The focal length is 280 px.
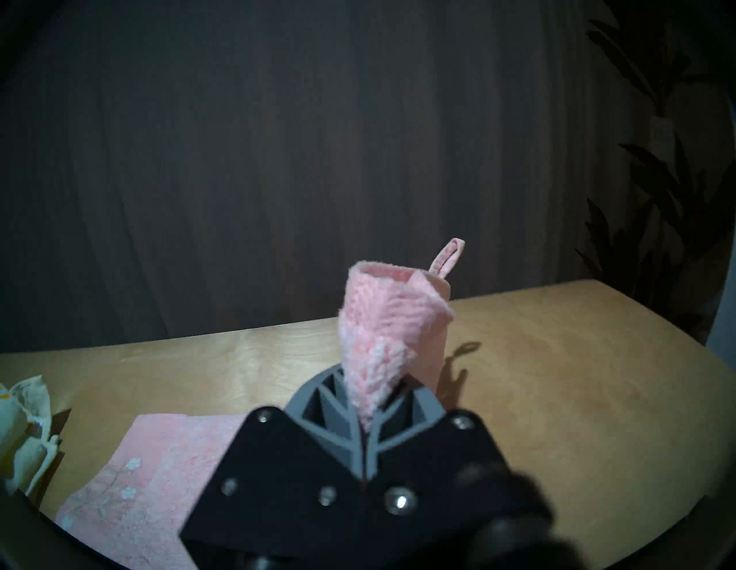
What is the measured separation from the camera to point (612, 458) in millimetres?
156

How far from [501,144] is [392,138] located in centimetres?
33.9

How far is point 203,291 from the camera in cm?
92.0

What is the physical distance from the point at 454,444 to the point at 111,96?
1169mm

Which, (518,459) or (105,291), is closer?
(518,459)

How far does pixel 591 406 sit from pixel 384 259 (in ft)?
2.462

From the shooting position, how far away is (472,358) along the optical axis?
0.922 feet

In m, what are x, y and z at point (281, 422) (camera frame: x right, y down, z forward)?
(-0.023, 0.039, 0.075)

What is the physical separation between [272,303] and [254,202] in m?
0.344

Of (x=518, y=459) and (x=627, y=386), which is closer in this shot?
(x=518, y=459)

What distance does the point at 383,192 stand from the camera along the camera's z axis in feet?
2.736

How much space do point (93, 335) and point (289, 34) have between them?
1260 millimetres

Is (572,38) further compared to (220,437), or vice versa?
(572,38)

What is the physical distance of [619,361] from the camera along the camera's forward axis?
239 mm

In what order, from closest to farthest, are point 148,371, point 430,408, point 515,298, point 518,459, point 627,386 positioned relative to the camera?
1. point 430,408
2. point 518,459
3. point 627,386
4. point 148,371
5. point 515,298

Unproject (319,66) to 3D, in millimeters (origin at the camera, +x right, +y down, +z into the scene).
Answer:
(-120, -589, 694)

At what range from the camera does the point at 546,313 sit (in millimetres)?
338

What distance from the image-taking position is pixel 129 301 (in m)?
0.886

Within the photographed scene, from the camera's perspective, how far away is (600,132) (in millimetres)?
793

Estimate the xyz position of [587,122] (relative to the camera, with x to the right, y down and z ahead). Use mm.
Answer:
(742, -532, 779)

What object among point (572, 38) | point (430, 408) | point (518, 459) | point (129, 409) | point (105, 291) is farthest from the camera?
point (105, 291)

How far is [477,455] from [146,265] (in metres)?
1.102

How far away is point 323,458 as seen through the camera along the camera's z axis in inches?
2.47
